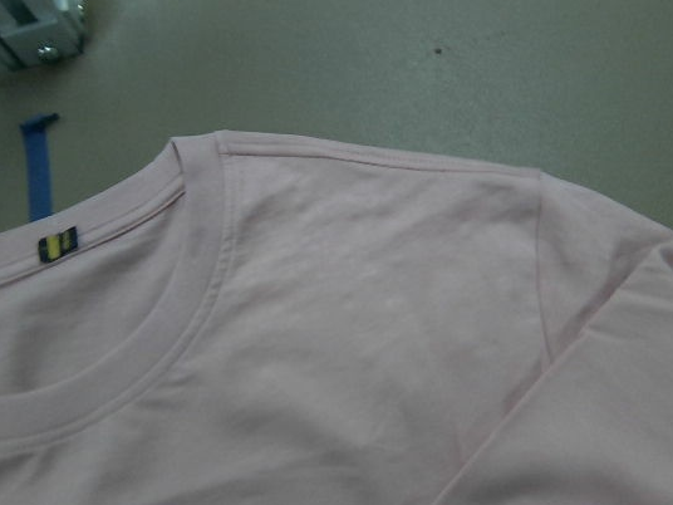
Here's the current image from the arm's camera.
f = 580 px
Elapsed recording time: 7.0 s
### How far is the point at pixel [353, 317] from the point at [221, 62]? Tell me briefly.
Close to 13.7 centimeters.

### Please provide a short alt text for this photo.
A pale pink crew-neck garment lies spread out on a plain surface.

### Pick the farther one: the point at [5, 181] or the point at pixel [353, 317]. Tell me briefly.
The point at [5, 181], I'd say.

### Okay, the point at [1, 456] versus the point at [461, 63]: which one's closer to the camera? Tell me briefly.
Should be the point at [1, 456].

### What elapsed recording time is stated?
The stated elapsed recording time is 7.0 s.

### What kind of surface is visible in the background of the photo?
The background is a plain, flat, greyish-green surface.

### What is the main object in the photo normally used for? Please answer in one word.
Wearing

